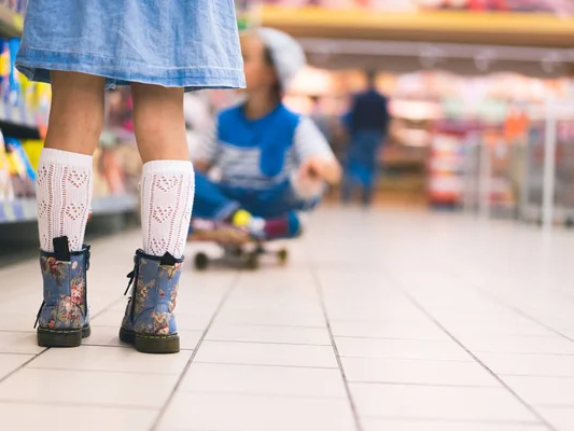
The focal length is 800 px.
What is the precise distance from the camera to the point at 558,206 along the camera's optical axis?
23.1ft

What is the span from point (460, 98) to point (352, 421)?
11224 mm

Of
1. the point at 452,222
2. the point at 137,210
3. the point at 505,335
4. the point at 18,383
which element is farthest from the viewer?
the point at 452,222

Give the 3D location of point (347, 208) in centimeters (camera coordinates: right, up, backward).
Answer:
(73, 8, -964)

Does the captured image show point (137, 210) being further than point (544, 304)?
Yes

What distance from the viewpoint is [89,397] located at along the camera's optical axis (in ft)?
3.99

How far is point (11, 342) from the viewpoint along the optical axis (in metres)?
1.60

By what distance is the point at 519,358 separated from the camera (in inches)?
65.1

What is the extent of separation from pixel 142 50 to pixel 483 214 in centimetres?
764

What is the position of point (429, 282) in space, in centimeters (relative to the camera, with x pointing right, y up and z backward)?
(52, -24, -290)

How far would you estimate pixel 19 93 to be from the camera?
118 inches

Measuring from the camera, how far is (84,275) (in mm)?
1599

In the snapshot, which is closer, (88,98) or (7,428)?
(7,428)

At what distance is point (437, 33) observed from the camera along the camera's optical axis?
10.8 meters

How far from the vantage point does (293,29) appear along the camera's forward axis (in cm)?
1072

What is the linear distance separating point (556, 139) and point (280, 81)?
4.29 m

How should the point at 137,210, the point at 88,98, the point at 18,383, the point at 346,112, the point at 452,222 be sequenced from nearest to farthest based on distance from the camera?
the point at 18,383, the point at 88,98, the point at 137,210, the point at 452,222, the point at 346,112

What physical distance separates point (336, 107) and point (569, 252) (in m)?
8.36

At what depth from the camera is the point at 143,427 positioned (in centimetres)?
108

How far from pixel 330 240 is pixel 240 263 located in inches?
58.2

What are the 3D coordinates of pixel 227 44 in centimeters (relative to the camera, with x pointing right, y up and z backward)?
(-12, 34, -158)

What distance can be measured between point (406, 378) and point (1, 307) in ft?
3.68

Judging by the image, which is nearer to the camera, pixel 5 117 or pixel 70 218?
pixel 70 218
